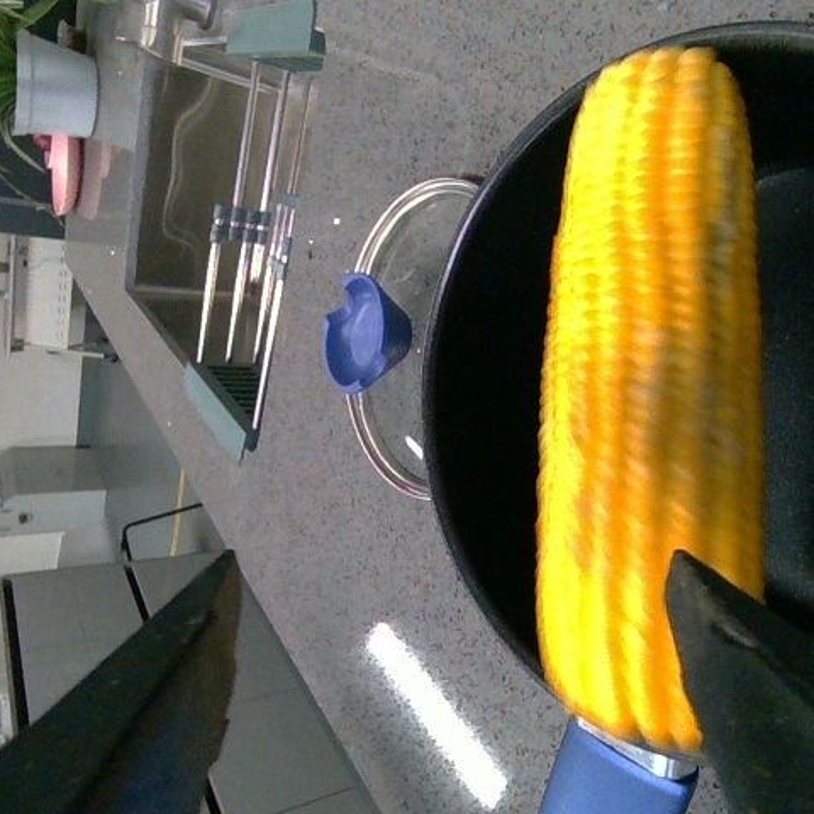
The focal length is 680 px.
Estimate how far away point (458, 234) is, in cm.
21.0
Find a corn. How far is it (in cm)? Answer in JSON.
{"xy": [652, 467], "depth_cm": 14.0}
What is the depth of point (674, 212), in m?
0.15
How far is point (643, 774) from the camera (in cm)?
16.9
